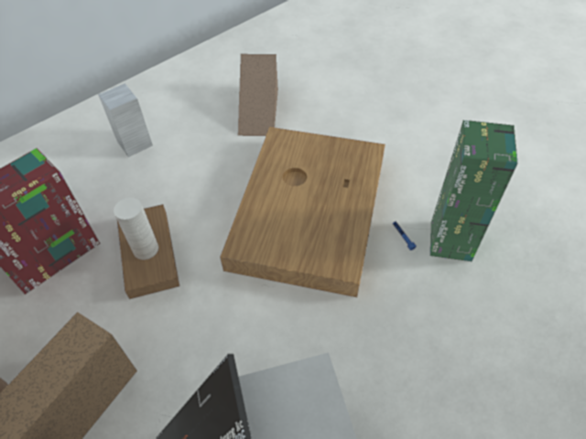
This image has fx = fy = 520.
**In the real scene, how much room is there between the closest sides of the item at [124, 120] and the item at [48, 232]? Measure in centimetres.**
9.3

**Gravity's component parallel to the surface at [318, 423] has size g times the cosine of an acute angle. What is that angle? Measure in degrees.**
90

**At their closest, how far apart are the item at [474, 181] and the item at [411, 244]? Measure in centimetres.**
1.3

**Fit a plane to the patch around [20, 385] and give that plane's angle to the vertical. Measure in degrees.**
90

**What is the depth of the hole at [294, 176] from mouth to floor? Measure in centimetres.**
0.6

